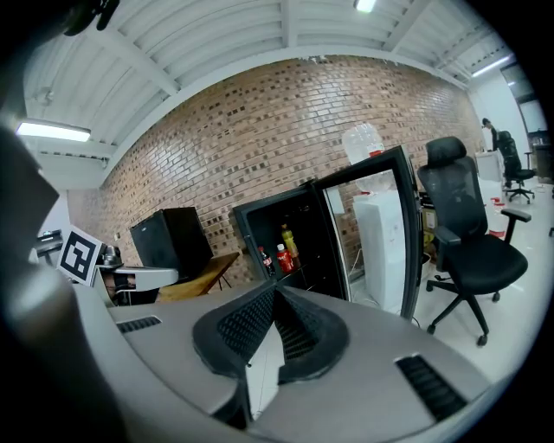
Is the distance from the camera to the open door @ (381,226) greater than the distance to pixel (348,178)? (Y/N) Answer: Y
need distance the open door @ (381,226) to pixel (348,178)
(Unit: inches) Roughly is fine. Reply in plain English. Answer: The open door @ (381,226) and pixel (348,178) are 19 in apart.
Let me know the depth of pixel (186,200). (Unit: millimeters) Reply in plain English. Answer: Along the camera's viewing axis, pixel (186,200) is 1162 mm out.
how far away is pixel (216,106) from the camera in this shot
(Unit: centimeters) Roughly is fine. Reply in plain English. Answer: The z-distance from the camera to pixel (216,106) is 102 cm.
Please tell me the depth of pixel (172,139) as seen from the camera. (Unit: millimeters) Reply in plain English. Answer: The camera sees pixel (172,139) at a depth of 1087 mm.
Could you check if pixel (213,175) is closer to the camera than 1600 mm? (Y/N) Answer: Y
